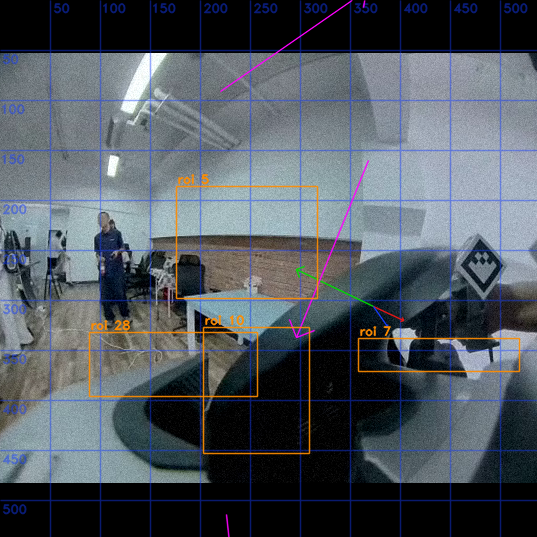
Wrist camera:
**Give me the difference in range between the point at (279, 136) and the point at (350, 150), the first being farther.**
0.44m

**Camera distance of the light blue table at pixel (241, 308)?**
1.27m

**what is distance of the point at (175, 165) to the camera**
3.14m

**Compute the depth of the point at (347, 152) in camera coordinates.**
1.19m

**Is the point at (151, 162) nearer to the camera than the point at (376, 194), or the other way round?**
The point at (376, 194)

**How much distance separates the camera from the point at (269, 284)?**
1.81m

